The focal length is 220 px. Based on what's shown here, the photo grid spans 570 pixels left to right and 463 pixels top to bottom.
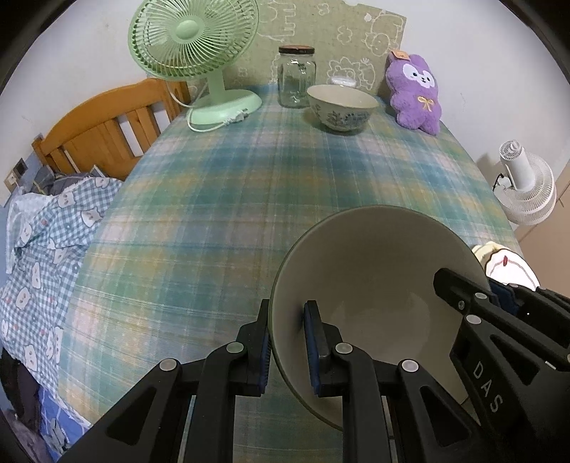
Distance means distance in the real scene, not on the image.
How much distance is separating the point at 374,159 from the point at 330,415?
1.109 ft

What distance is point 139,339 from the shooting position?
0.166 m

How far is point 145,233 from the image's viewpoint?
23.0 cm

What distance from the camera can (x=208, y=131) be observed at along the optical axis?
1.148 feet

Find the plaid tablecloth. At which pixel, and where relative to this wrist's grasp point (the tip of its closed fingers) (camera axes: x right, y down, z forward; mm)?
(249,196), offset (-46, -98, 128)

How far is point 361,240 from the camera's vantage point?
0.445 ft

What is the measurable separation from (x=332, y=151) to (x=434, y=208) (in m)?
0.174

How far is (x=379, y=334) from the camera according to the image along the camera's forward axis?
14.1cm

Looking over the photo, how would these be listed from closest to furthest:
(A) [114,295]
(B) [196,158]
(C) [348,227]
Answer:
(C) [348,227]
(A) [114,295]
(B) [196,158]

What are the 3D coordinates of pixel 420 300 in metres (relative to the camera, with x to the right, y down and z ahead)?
(0.098, 0.038, 0.137)

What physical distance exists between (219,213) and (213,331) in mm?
133

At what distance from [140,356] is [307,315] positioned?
0.576 ft

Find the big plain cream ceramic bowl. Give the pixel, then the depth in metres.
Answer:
(374, 285), 0.147 metres

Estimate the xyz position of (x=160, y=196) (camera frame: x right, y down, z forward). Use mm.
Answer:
(-176, -72, 262)

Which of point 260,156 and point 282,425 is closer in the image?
point 282,425

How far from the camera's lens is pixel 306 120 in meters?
0.369

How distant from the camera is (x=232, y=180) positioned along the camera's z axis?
274 millimetres

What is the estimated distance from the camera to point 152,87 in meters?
0.394

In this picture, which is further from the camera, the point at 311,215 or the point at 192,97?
the point at 192,97
